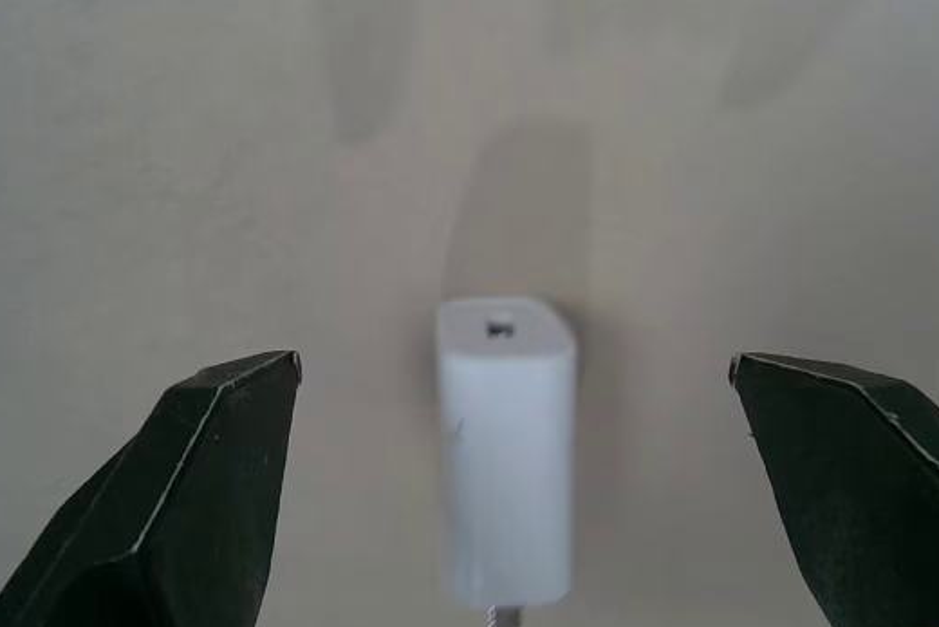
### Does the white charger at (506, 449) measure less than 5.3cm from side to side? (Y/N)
Y

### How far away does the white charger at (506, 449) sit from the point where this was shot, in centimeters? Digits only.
13.2

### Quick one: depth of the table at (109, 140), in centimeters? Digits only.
14.1

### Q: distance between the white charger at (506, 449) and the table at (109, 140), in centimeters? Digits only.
9.9

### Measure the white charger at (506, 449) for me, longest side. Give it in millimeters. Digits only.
63

